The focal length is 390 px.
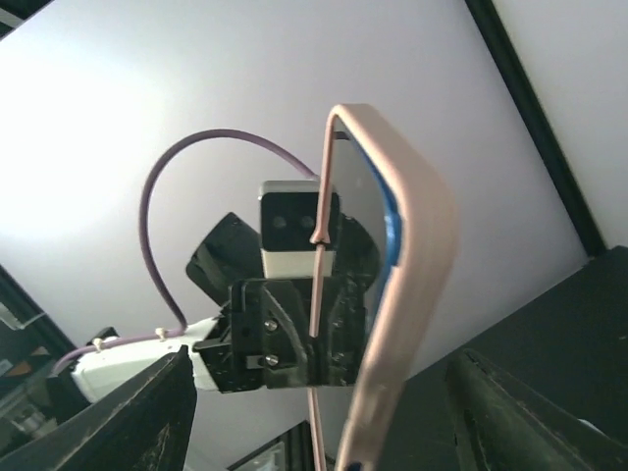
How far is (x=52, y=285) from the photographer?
2.423ft

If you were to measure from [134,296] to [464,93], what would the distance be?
754 mm

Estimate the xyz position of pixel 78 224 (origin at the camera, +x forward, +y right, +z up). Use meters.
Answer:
(0.716, -0.436, 0.024)

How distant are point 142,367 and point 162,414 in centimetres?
37.8

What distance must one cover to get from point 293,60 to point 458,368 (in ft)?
2.282

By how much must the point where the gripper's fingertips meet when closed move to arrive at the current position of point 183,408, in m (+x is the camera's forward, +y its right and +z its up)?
(-0.008, -0.032, -0.006)

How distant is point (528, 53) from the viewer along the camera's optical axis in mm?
678

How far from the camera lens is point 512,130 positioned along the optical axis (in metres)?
0.759

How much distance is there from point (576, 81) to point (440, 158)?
0.246 meters

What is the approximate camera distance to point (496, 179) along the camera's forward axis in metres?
0.778

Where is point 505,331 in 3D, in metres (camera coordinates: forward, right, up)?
(0.738, 0.379, -0.183)

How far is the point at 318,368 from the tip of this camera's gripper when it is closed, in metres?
0.091

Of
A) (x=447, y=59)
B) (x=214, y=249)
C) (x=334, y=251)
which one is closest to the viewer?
(x=334, y=251)

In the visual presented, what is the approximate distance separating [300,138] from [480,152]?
36.1cm

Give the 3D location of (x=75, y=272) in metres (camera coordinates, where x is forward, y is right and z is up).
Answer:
(0.735, -0.454, -0.069)

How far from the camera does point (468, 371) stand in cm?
8.2

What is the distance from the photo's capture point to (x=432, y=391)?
71.5 centimetres

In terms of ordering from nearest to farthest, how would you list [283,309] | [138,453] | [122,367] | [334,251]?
[138,453], [283,309], [334,251], [122,367]

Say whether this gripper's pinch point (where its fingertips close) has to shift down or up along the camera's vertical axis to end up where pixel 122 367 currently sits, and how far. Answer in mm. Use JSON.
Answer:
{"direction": "down", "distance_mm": 109}

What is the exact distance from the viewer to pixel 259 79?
0.689 meters

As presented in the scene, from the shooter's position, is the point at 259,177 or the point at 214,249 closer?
the point at 214,249

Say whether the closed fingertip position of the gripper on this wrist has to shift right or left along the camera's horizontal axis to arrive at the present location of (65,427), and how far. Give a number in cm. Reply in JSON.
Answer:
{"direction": "left", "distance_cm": 4.0}

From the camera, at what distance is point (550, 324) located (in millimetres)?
683

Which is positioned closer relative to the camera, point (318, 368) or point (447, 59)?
point (318, 368)

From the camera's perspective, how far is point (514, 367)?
65.0 cm

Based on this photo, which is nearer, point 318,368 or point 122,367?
point 318,368

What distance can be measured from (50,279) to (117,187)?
0.745 ft
